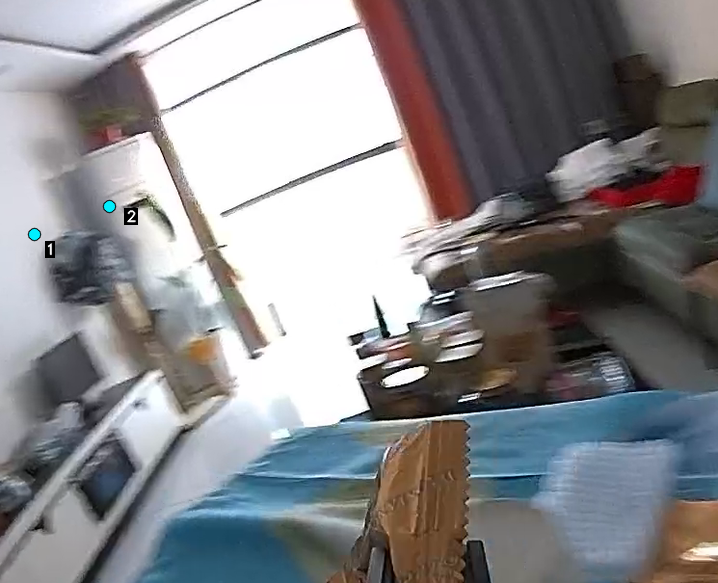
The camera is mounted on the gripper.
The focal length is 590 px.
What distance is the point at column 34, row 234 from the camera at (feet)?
The point at column 34, row 234 sits about 10.1 ft away.
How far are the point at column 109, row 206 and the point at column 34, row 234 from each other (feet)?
Roughly 1.8 ft.
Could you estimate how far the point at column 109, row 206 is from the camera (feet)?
I'd estimate 11.4 ft.
